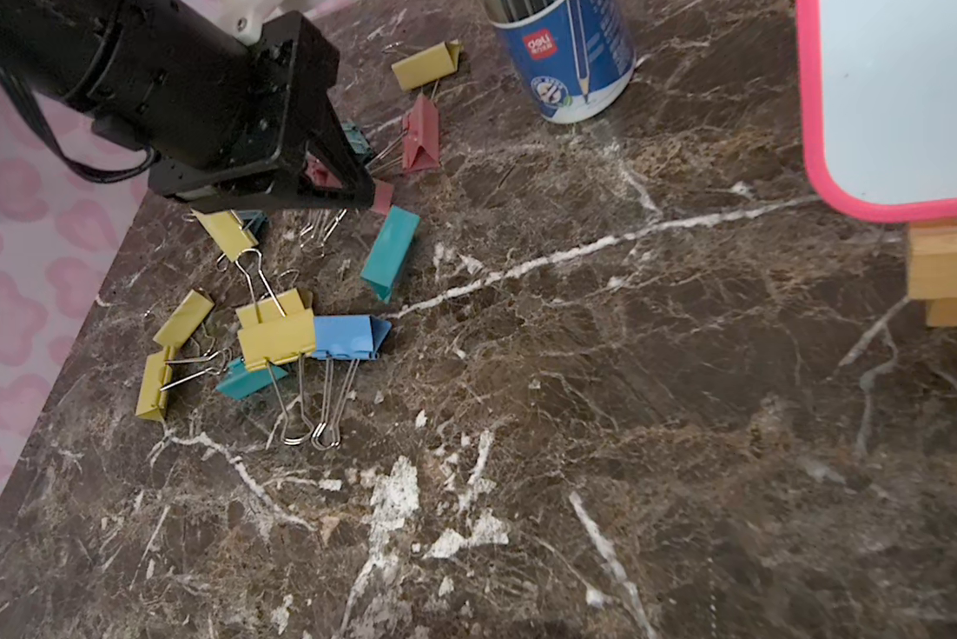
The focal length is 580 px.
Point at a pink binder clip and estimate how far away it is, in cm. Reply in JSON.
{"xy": [423, 116], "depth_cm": 40.9}
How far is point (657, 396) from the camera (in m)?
0.262
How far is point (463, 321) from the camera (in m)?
0.339
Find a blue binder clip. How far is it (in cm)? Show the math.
Location: (383, 268)
Endpoints: (374, 291), (405, 210)
Apparent span = sqrt((405 - 374)^2 + (291 - 210)^2) = 87 px
Real span ≈ 5.5 cm
Depth = focal length * real span / apparent span = 580 * 5.5 / 87 = 36.7 cm
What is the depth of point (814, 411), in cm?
22.8
